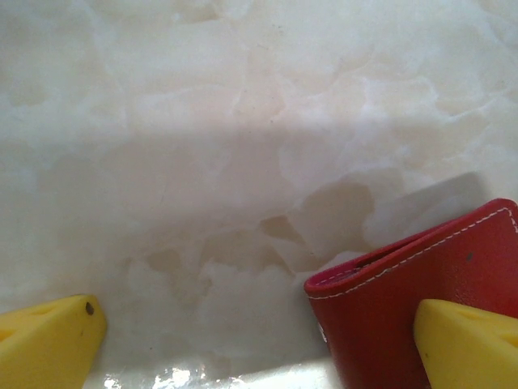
From the hand's current position, the red card holder @ (461, 261) is to the right.
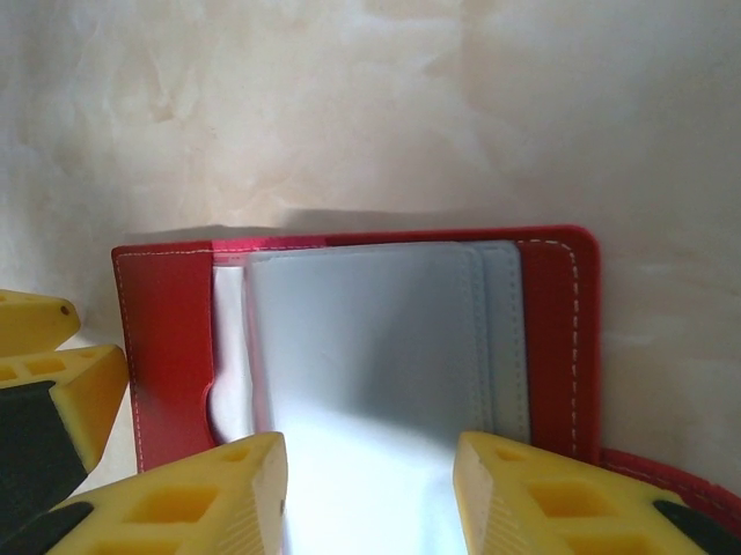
From the hand's current position, the red card holder @ (163, 280) is to the left.
